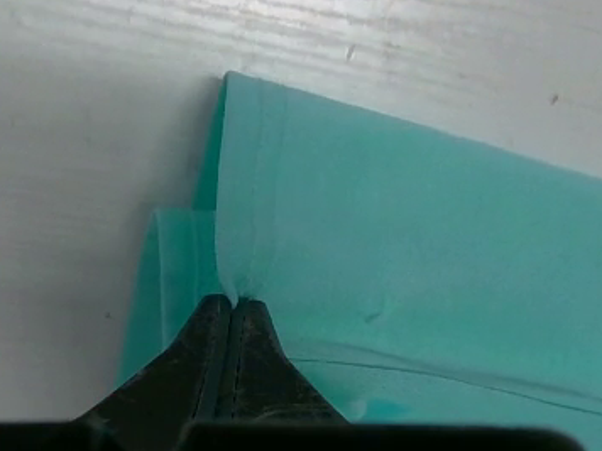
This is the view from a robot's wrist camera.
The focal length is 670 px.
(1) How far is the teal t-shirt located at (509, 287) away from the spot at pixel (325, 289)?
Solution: Around 6.1 centimetres.
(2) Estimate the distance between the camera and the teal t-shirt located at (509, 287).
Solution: Around 21.3 centimetres.
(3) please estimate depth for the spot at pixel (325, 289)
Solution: Around 19.6 centimetres.
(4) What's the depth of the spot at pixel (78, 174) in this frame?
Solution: Around 18.5 centimetres.
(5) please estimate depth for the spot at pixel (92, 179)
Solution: Around 18.6 centimetres.
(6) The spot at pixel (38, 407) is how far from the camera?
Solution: Around 20.0 centimetres.
